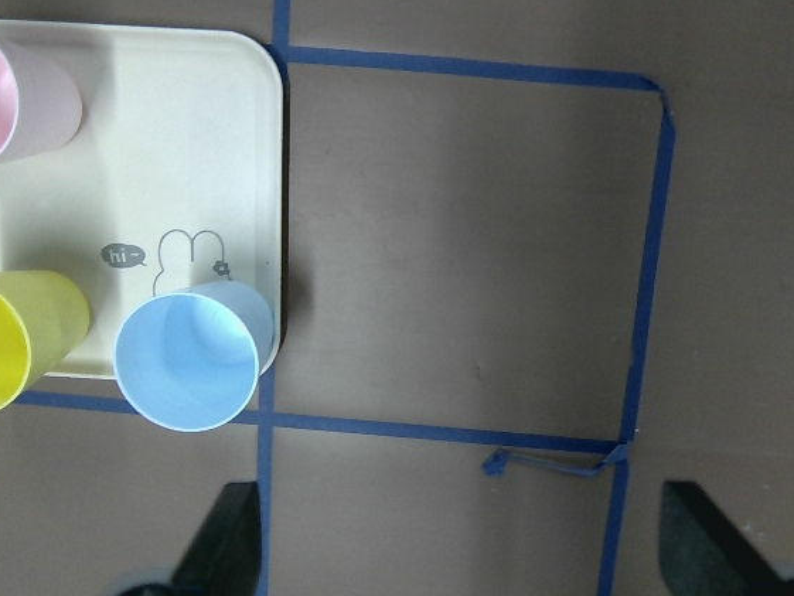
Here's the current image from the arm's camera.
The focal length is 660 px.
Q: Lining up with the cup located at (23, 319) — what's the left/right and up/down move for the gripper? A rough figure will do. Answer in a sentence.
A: Lining the jaws up with the cup located at (23, 319) requires a translation of 22 cm left and 0 cm up.
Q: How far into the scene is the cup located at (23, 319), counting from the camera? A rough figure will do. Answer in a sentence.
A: Measured from the camera, the cup located at (23, 319) is 34 cm away.
